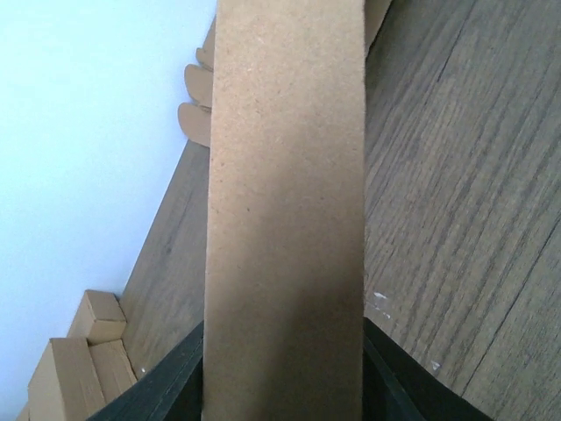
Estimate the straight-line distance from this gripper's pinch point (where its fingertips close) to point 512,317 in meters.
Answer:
0.191

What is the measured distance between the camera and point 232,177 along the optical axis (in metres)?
0.061

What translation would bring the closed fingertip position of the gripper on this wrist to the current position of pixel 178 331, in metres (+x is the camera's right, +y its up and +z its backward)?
(-0.144, -0.125, -0.370)

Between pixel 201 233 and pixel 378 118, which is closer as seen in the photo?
pixel 378 118

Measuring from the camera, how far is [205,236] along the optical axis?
1.571 feet

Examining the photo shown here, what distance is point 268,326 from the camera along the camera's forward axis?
0.060m

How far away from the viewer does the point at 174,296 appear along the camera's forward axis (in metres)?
0.493

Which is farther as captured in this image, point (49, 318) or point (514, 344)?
point (49, 318)

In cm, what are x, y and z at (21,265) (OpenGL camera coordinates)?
(-41.1, -8.1, -53.1)

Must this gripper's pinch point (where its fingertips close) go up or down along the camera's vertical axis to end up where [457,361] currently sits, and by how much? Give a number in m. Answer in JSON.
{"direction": "down", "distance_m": 0.066}

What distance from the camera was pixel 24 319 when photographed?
56.2 cm

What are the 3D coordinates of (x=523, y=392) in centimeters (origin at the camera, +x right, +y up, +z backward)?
(14.3, -10.7, -20.2)

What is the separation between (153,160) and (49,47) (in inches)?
8.39

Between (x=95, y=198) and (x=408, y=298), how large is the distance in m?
0.516

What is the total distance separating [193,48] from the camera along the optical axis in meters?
0.584

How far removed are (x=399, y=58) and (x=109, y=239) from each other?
53.9 centimetres

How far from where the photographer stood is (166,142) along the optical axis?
60.9 centimetres

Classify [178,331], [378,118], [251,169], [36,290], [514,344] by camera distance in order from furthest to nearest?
[36,290] > [178,331] > [378,118] > [514,344] > [251,169]

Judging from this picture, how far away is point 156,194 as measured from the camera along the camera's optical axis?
2.064 feet

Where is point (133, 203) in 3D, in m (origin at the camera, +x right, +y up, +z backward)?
(-0.267, 0.017, -0.608)

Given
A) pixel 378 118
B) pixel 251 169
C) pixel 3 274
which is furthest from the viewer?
pixel 3 274

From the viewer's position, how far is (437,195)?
10.59 inches

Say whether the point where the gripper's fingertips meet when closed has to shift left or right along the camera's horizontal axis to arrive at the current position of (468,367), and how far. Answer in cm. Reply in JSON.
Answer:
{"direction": "right", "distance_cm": 12.2}

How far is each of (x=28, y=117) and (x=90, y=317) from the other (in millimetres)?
318

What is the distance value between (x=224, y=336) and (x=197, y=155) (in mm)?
525

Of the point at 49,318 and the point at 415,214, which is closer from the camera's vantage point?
the point at 415,214

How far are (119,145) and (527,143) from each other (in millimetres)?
550
